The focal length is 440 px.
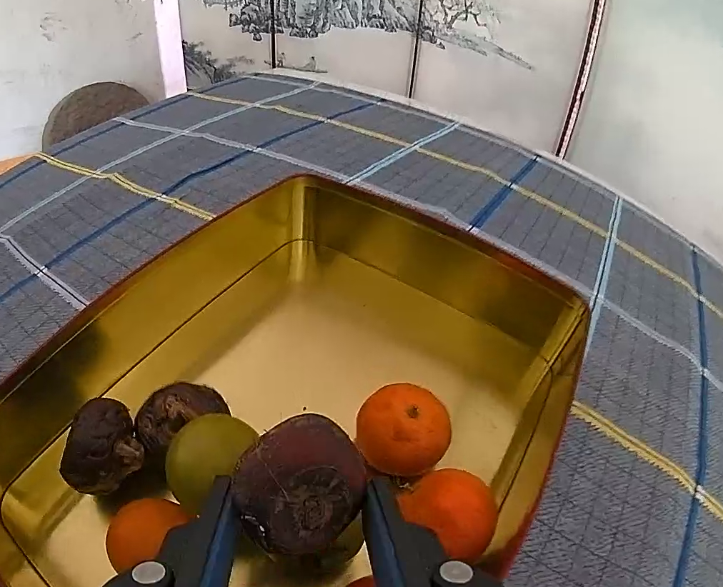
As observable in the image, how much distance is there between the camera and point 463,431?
187mm

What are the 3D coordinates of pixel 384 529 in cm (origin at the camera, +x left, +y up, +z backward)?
(-0.6, -5.1, -8.6)

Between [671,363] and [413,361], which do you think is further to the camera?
[671,363]

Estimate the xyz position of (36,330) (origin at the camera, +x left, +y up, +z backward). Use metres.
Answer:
(0.185, -0.013, -0.202)

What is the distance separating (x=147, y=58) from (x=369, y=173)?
5.193 feet

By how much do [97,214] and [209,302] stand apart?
0.154 meters

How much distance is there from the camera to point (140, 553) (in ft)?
0.345

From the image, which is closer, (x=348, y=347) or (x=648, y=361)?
(x=348, y=347)

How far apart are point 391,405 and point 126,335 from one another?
0.396 feet

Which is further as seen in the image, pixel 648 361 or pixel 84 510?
pixel 648 361

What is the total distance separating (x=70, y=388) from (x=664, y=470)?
29.6 cm

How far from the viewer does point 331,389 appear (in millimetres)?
195

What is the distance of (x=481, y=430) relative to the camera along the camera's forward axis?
0.618 ft

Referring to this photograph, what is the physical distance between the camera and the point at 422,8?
3.071ft

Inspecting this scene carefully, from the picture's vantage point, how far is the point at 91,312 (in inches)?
6.02

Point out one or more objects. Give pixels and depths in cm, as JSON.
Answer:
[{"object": "gold tin", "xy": [416, 235], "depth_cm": 23.3}, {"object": "green fruit", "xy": [203, 457], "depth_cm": 12.4}]

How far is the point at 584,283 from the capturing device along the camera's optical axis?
29.0 cm

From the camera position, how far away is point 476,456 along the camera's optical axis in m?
0.178
